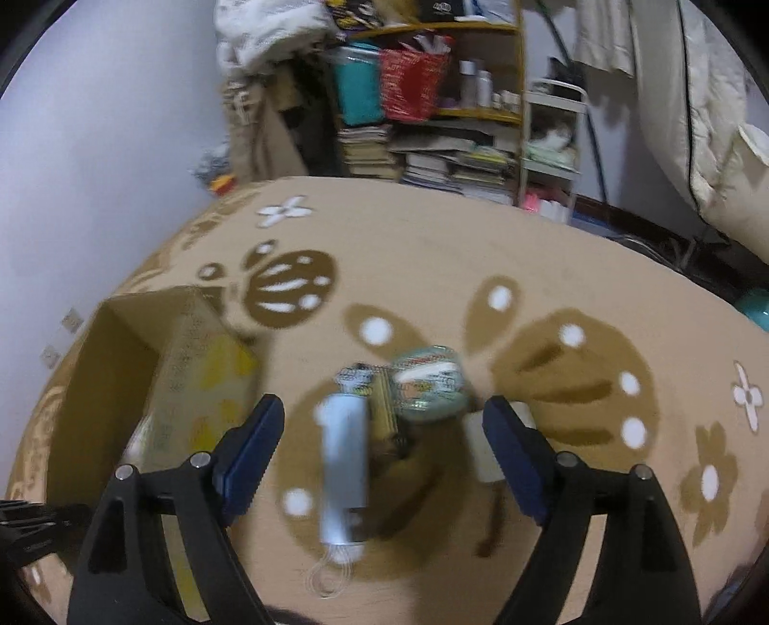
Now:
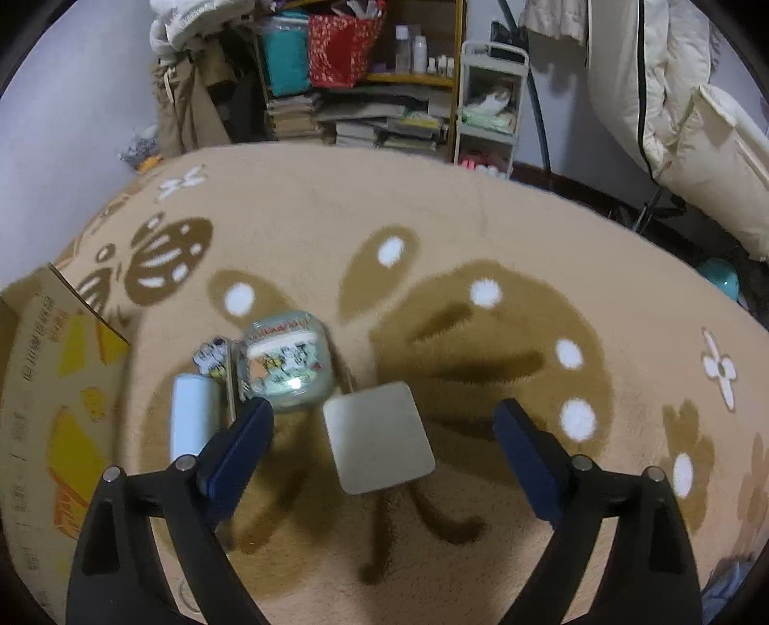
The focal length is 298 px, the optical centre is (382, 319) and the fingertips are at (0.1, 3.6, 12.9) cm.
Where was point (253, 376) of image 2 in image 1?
[406, 396]
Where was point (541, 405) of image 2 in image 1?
[608, 421]
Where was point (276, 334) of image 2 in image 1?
[424, 364]
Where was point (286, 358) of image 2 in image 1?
[436, 383]
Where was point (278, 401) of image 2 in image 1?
[426, 415]
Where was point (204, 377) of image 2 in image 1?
[356, 395]
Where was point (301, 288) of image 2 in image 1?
[430, 325]
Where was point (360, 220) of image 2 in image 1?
[468, 267]
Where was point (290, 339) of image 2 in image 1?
[436, 368]
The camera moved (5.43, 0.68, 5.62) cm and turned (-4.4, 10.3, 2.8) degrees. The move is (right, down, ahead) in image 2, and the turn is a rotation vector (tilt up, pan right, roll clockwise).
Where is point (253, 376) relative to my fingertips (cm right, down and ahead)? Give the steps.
In image 1: (406, 396)
Lens distortion: too large to triangulate
Depth by eye ≈ 15.3 cm
Right of the camera ≈ -7.2 cm
Down from the camera ≈ 3.2 cm
Offset = (right, down, depth) - fingertips = (-7.2, 3.2, 15.3) - (0.1, 3.6, 12.9) = (-7.3, -0.4, 2.4) cm
Between the fingers? no
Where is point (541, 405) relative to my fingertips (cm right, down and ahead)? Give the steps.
In image 1: (608, 421)
Lens distortion: too large to triangulate
Depth by eye ≈ 15.5 cm
Right of the camera ≈ 9.5 cm
Down from the camera ≈ 5.1 cm
Offset = (right, down, depth) - fingertips = (9.5, 5.1, 15.5) - (0.1, 3.6, 12.9) = (9.4, 1.5, 2.6) cm
Between the fingers? no
